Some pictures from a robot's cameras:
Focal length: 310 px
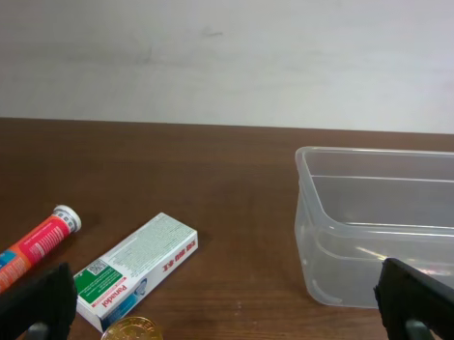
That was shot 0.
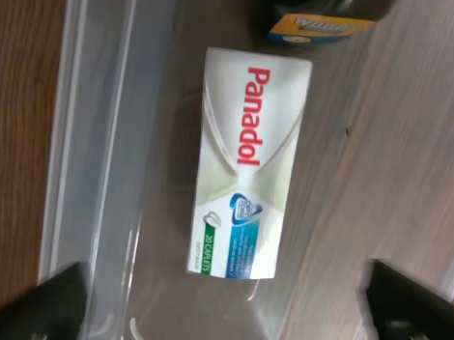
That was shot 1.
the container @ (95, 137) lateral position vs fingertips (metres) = left: 0.081
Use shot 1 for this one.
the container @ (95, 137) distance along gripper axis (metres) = 0.107
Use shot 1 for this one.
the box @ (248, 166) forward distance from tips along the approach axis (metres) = 0.076
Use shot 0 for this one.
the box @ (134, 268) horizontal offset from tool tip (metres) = left: 0.085
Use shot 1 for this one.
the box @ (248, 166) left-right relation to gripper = right
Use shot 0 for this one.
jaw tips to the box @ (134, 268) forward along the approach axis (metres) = 0.140
